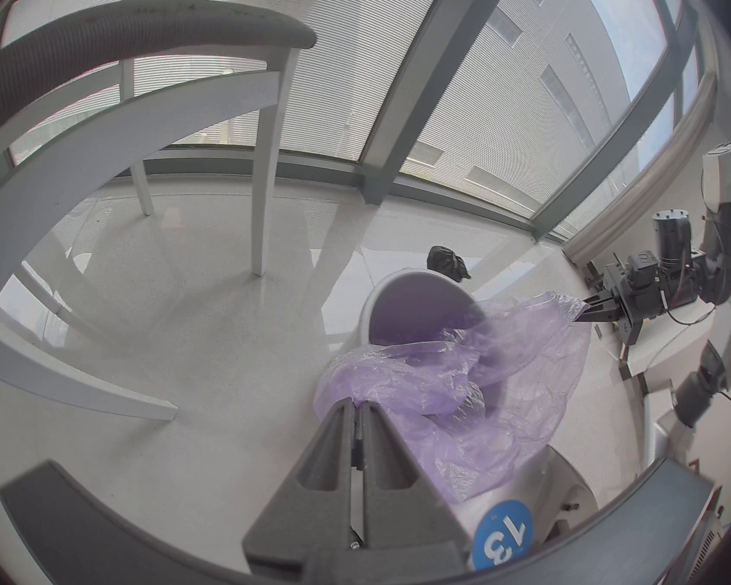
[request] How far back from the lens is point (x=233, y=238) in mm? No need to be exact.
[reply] Roughly 472mm from the viewpoint.
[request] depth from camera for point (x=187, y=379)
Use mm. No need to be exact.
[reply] About 301mm from the camera.
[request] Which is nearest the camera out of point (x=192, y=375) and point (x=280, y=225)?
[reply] Looks like point (x=192, y=375).
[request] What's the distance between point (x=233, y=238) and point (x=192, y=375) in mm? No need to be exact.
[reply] Roughly 318mm in a straight line.
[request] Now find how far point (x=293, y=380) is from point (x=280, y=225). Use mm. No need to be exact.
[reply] I get 386mm.
